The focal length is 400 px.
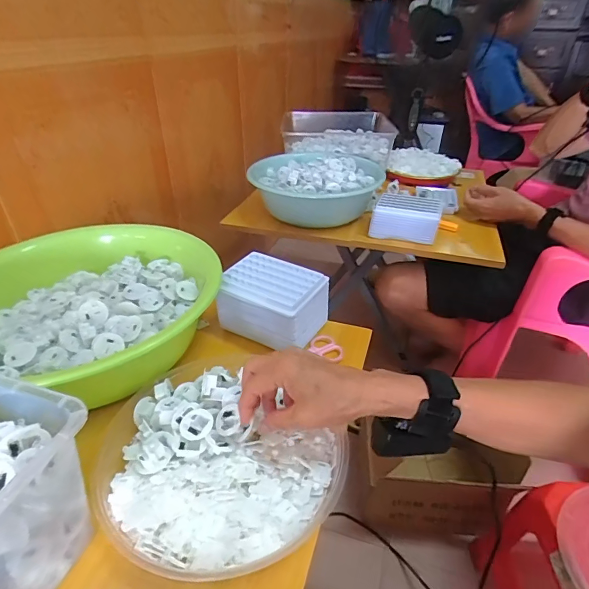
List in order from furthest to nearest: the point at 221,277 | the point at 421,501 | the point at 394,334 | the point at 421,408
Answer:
1. the point at 394,334
2. the point at 421,501
3. the point at 221,277
4. the point at 421,408

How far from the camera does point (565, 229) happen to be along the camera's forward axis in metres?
0.770

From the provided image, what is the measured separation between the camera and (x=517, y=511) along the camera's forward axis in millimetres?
657

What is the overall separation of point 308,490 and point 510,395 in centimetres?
19.6

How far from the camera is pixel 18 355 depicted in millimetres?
448

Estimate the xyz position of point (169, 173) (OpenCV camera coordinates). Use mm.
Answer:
(-331, -321, 1048)

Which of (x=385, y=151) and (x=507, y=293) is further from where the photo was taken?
(x=385, y=151)

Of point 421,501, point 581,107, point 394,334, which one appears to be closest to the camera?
point 421,501

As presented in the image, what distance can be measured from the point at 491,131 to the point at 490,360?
1.234 meters

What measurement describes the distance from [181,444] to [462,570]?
0.675 m

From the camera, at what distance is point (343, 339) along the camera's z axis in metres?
0.600

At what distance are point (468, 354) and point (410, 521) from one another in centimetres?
40.7

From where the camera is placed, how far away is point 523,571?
2.570 ft

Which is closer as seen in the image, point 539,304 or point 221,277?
point 221,277

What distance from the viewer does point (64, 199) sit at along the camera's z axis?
747 millimetres

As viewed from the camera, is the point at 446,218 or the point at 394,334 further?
the point at 394,334

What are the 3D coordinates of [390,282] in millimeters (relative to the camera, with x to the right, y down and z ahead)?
(211, -26, 874)

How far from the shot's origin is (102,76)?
2.367ft

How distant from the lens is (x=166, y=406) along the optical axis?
0.412 meters

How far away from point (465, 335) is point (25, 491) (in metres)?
0.902

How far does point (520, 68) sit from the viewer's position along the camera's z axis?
5.803 feet

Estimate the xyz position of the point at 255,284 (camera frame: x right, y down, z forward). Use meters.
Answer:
(-0.051, -0.014, 0.520)

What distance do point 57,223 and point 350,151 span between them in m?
0.685
